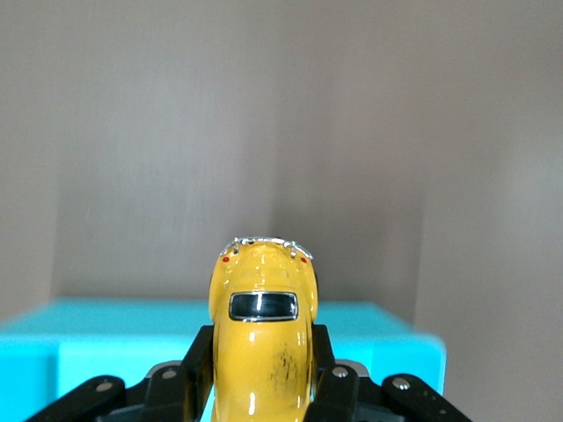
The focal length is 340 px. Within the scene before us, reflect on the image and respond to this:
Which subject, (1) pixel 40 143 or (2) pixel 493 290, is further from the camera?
(2) pixel 493 290

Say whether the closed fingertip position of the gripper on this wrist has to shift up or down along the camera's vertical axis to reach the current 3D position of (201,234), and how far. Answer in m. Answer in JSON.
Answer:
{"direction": "up", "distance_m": 0.045}

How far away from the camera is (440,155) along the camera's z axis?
32.1cm

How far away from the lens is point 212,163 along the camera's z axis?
0.962 feet

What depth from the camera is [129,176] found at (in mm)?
285

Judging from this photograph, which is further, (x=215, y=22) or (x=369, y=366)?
(x=369, y=366)

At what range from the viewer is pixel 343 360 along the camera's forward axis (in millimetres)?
140

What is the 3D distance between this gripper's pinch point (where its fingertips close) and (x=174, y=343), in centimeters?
7.9

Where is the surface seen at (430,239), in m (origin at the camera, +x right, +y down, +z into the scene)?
(0.141, 0.024, 0.326)

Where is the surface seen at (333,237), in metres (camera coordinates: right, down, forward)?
(0.045, 0.021, 0.313)

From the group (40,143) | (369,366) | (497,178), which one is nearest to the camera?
(40,143)

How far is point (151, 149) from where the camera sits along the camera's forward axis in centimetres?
28.6

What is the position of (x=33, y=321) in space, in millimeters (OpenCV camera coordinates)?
(-178, 76, 240)

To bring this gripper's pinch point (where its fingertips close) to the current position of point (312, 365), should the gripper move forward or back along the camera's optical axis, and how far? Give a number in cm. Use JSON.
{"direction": "back", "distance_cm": 3.4}

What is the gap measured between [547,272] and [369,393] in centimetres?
33.7

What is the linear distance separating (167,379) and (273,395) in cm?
3.6

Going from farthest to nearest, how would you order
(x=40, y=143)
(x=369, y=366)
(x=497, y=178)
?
(x=497, y=178)
(x=369, y=366)
(x=40, y=143)

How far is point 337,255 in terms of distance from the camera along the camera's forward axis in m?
0.315

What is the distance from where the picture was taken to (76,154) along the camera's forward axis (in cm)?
27.8

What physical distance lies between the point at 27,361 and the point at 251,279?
232 mm

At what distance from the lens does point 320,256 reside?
1.025 feet

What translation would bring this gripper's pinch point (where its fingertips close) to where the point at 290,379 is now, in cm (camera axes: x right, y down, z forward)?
(1.3, -0.3, -4.3)

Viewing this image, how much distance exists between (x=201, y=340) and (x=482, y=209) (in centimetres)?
30.2

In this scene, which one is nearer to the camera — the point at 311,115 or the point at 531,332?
the point at 311,115

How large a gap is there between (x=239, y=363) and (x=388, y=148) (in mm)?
251

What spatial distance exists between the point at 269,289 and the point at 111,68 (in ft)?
0.825

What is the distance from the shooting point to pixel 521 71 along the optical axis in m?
0.326
